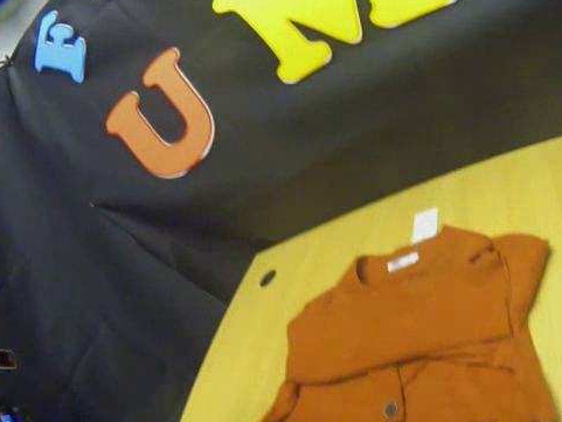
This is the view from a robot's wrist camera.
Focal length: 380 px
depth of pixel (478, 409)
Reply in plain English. The range from the camera to pixel (478, 409) is 0.277m.
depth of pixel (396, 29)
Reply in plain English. The range from the camera to pixel (396, 29) is 0.556m.
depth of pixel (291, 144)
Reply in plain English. The range from the camera to pixel (291, 144) is 0.773m.
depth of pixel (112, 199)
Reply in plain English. The range from the camera to pixel (112, 199) is 1.018m.
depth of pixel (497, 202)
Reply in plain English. The range from the camera to pixel (497, 202) is 0.539m.
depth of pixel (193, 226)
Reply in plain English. The range from the camera to pixel (193, 226) is 1.008m.
